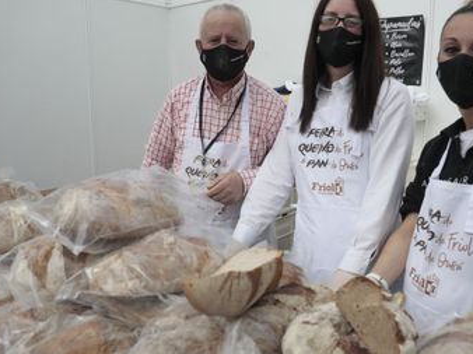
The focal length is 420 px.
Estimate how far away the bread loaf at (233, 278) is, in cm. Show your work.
Edge pixels: (190, 303), (282, 253)
True span ≈ 14.8 cm
Apparent span = √((282 − 190)² + (303 − 253)²) = 105 px
Distance from the camera = focal length × true span / apparent span = 420 × 14.8 / 105 = 59.2 cm
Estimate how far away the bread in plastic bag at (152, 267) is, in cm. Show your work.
Edge pixels: (73, 297), (200, 239)
True span ≈ 24.3 cm
Apparent span = √((200 − 73)² + (297 − 239)²) = 140 px
Distance from the camera = focal length × true span / apparent span = 420 × 24.3 / 140 = 72.9 cm
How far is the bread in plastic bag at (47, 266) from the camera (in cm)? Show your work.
Edge pixels: (10, 265), (85, 265)
True span ≈ 14.8 cm
Apparent span = 85 − 10 = 75 px
Distance from the camera = focal length × true span / apparent span = 420 × 14.8 / 75 = 82.9 cm
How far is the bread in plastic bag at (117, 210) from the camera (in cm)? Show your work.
Edge pixels: (47, 230), (175, 186)
True span ≈ 27.2 cm
Apparent span = √((175 − 47)² + (230 − 186)²) = 135 px
Distance from the camera = focal length × true span / apparent span = 420 × 27.2 / 135 = 84.6 cm
